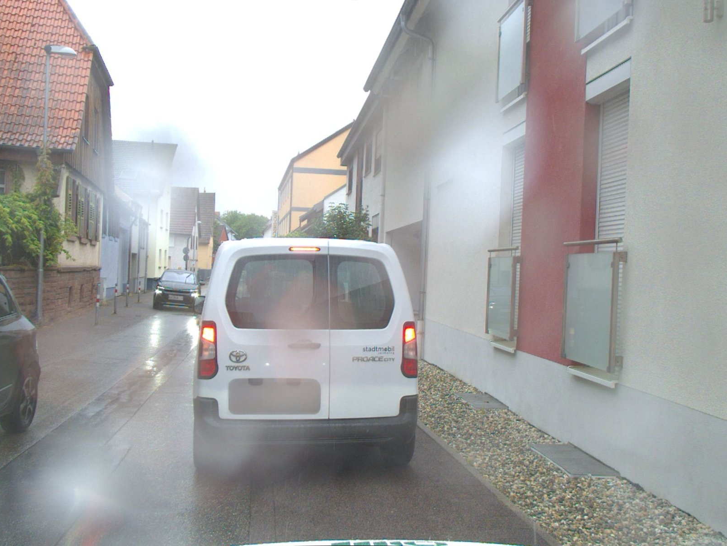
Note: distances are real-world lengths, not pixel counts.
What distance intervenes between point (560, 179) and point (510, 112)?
2027mm

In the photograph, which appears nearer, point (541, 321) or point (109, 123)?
point (541, 321)

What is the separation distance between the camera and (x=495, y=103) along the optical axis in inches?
393

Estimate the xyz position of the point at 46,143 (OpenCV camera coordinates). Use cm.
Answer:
(-806, -313, 1849)

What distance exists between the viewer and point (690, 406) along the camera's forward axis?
16.7 ft

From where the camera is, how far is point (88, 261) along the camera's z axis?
24.0 meters

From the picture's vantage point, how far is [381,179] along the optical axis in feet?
68.7

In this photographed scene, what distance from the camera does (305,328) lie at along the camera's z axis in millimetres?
5476

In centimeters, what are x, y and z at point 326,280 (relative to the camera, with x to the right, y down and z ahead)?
(-27, 5, 550)

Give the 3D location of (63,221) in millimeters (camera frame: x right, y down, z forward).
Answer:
(-7412, -1197, 17999)

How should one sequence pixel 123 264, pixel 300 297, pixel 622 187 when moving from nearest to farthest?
pixel 300 297 < pixel 622 187 < pixel 123 264

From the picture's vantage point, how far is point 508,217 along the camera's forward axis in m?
9.49

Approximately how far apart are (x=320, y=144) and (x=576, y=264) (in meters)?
48.4

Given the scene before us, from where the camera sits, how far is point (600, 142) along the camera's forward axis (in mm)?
6910

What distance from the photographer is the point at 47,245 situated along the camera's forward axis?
1780cm

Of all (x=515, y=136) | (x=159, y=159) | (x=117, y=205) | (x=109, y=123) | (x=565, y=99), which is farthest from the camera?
(x=159, y=159)

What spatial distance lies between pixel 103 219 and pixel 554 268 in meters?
22.9

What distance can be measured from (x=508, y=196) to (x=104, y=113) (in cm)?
2018

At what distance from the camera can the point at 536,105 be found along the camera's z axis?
8.33 metres

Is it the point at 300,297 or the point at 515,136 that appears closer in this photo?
the point at 300,297

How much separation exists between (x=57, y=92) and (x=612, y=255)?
1749 centimetres

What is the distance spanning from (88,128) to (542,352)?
18.7 meters

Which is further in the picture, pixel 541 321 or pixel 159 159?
pixel 159 159
